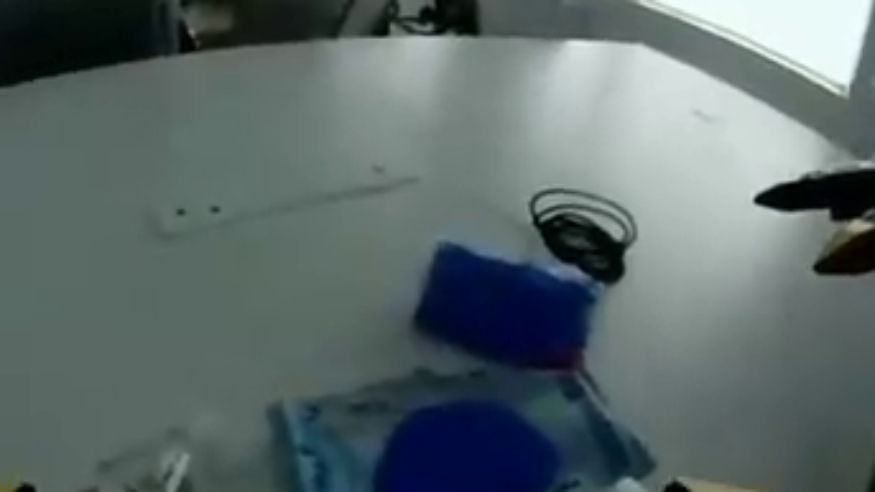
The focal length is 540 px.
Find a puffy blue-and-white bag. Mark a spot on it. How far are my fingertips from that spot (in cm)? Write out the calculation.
Where the fingertips would meet: at (368, 444), depth ≈ 12.4 cm
Puffy blue-and-white bag: at (503, 304), depth ≈ 39.7 cm
Ahead = object depth - fingertip depth = 39.7 - 12.4 = 27.3 cm
Right of the fingertips ≈ 9.6 cm
Down from the fingertips ≈ 0.1 cm
Distance = √(ahead² + right² + down²) = √(27.3² + 9.6² + 0.1²) = 28.9 cm
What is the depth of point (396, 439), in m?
0.31
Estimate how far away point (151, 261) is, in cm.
43.9
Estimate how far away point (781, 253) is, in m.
0.51
